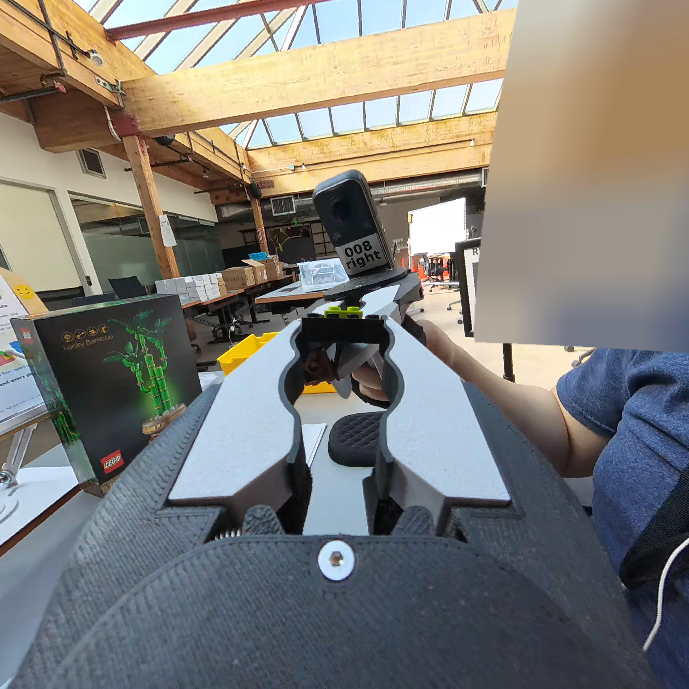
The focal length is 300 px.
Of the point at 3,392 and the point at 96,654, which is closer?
the point at 96,654

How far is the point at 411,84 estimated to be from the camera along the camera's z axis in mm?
3747

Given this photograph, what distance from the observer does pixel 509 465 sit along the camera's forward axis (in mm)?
68

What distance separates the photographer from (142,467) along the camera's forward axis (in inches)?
2.73

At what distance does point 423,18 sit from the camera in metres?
4.946

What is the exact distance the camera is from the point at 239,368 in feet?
0.330

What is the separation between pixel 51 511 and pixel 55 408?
0.500 feet

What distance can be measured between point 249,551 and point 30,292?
0.655 metres

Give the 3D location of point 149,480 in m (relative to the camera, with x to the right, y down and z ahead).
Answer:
(-0.043, 0.030, 0.067)

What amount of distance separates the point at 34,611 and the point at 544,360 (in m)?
2.935

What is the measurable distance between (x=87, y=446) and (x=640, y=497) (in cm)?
59.2

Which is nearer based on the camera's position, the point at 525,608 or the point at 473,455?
the point at 525,608

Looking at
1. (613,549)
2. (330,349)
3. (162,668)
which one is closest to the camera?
(162,668)

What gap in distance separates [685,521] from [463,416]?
0.746 ft

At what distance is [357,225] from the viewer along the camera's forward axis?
9.87 inches

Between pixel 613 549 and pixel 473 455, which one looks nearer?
pixel 473 455

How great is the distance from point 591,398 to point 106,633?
16.36 inches

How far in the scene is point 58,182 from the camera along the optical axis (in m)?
4.400

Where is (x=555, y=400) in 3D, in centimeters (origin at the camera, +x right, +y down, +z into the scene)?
(26.4, 7.1, 37.8)

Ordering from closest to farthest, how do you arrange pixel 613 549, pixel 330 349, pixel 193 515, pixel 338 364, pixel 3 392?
1. pixel 193 515
2. pixel 338 364
3. pixel 330 349
4. pixel 613 549
5. pixel 3 392

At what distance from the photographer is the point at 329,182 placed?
235 mm

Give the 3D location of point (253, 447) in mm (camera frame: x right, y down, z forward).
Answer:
(-22, 25, 74)

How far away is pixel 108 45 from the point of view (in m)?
3.837
